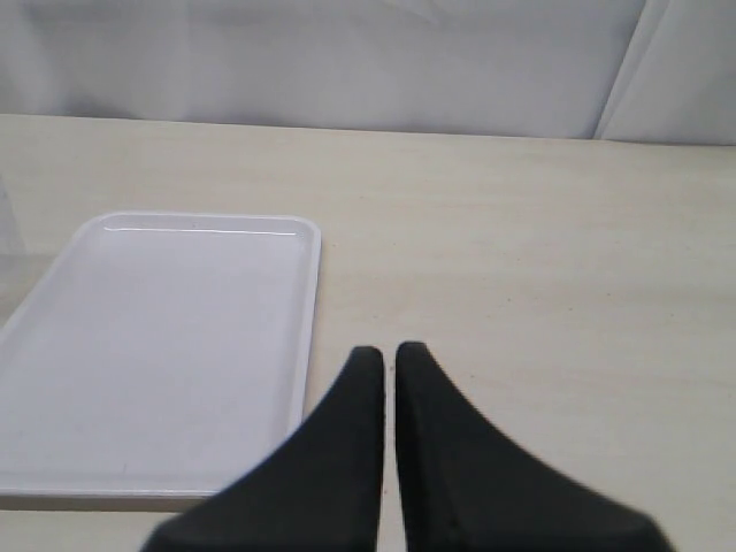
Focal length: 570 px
From the camera, pixel 382,215 is more distant than pixel 489,427 by 18 in.
From the lens, pixel 614,91 is about 26 in away.
For pixel 725,497 versus pixel 409,110, the deeper object is pixel 409,110.
Along the camera's viewing axis, pixel 496,138 is 28 in out.
